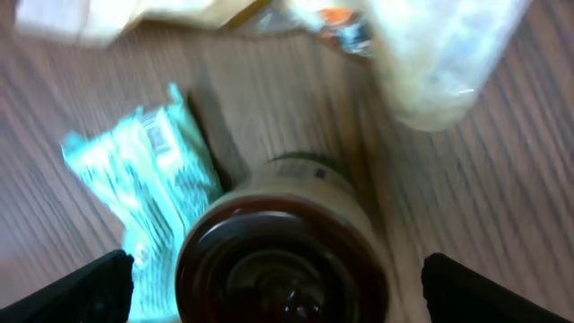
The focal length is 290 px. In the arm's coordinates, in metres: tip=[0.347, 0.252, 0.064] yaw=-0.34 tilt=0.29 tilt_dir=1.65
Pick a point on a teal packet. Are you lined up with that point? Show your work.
Teal packet: pixel (142, 165)
Where the gripper would land: (283, 267)
Error right in the image ≈ -0.081 m
Error up in the image ≈ 0.022 m
Image right, in the arm's axes = (cos(yaw), sin(yaw)) = (cos(-0.34), sin(-0.34)) = (0.943, -0.333)
Image up, in the arm's axes = (-sin(yaw), cos(yaw)) = (0.333, 0.943)
Move = error right · image right + error up · image up = -0.081 · (0.943, -0.333) + 0.022 · (0.333, 0.943) = (-0.069, 0.048) m
Target = tip + move = (0.347, 0.252) + (-0.069, 0.048) = (0.278, 0.300) m
Distance to move = √((-0.069)² + 0.048²) = 0.084 m
Lined up (within 0.02 m)? 0.084 ≥ 0.02, so no
